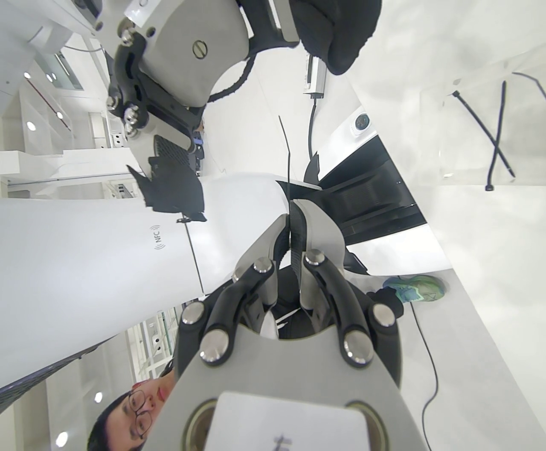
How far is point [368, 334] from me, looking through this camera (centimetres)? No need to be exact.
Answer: Approximately 6 centimetres
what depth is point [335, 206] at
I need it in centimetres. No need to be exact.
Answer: Approximately 72 centimetres
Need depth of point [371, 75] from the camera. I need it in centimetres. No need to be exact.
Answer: Approximately 26 centimetres
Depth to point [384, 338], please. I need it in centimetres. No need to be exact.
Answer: Approximately 6 centimetres
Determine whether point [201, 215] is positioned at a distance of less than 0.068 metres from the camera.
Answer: No
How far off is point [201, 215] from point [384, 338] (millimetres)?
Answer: Approximately 98 millimetres
